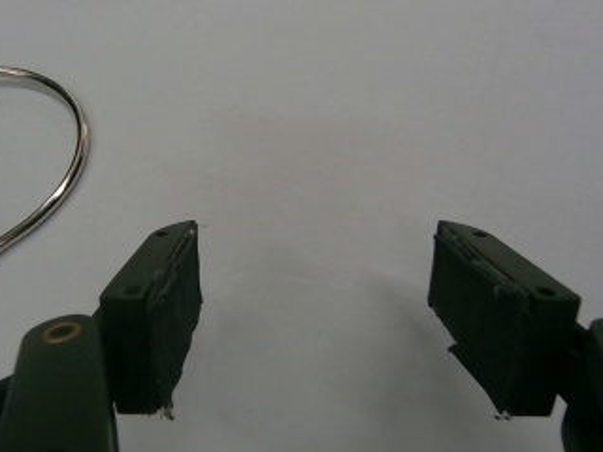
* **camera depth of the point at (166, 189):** 14 centimeters
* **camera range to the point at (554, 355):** 7 centimeters
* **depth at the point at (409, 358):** 11 centimeters
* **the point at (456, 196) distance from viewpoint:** 14 centimeters
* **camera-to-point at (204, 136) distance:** 15 centimeters
